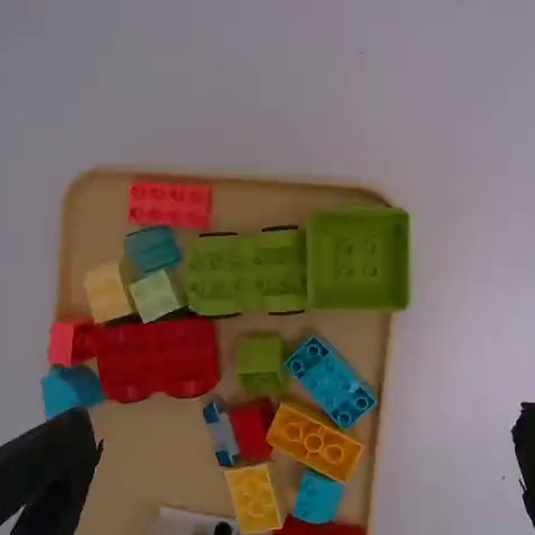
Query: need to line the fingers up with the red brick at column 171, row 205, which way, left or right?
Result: Left, that's it.
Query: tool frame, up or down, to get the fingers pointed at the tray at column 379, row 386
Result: To aim directly at the tray at column 379, row 386, the end effector must shift, in its own frame, down.
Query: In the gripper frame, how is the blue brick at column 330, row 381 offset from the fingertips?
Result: In the gripper's own frame, the offset from the fingertips to the blue brick at column 330, row 381 is 1.7cm right, 12.9cm down and 16.8cm forward.
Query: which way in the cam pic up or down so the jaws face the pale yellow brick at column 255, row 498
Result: It's down.
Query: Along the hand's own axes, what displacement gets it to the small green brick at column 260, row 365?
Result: The hand-frame displacement from the fingertips to the small green brick at column 260, row 365 is 3.2cm left, 11.9cm down and 17.4cm forward.
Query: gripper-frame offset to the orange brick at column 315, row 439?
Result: The hand-frame displacement from the fingertips to the orange brick at column 315, row 439 is 0.7cm right, 16.7cm down and 15.1cm forward.
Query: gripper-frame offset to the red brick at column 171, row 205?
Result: The hand-frame displacement from the fingertips to the red brick at column 171, row 205 is 10.2cm left, 2.7cm down and 24.8cm forward.
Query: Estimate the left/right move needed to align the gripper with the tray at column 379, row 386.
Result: 5.4cm right, more or less.
